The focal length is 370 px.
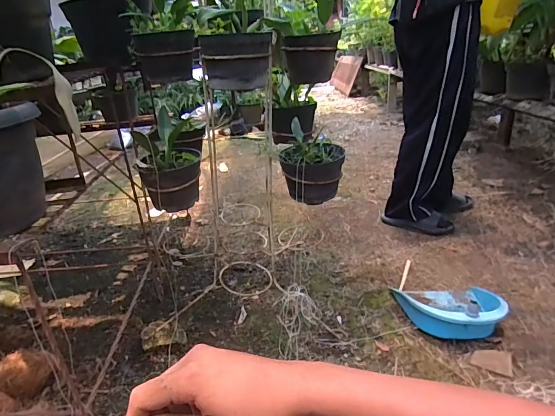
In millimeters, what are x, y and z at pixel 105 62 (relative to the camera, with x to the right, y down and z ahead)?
(-508, -428, 1054)

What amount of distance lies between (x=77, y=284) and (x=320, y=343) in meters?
0.882

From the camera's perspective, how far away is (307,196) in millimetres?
841

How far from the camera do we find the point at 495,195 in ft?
6.089

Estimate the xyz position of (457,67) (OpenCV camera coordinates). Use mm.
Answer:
(599, -474, 1320)

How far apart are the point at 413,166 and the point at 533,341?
0.704 metres

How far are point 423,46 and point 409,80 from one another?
134 mm

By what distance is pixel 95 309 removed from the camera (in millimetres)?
1133

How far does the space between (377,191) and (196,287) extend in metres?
1.126

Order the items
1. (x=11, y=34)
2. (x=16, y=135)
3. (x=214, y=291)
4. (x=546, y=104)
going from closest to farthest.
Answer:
(x=16, y=135) < (x=11, y=34) < (x=214, y=291) < (x=546, y=104)

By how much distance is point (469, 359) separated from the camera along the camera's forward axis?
3.162ft

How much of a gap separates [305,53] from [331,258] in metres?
0.729

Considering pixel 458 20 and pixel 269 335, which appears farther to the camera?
pixel 458 20

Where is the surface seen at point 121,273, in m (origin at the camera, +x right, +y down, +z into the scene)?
(-0.567, 0.237, 1.306)

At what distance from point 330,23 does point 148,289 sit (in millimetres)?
938

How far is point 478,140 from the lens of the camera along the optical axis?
2604 millimetres

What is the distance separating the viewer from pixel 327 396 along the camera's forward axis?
0.279m

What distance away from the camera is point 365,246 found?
144.8 centimetres

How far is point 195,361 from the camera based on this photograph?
0.930ft

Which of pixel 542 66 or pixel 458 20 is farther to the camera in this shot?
pixel 542 66

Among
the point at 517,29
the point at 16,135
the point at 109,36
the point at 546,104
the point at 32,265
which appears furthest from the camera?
the point at 517,29

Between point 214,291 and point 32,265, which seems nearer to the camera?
point 214,291

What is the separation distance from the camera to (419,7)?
1289mm
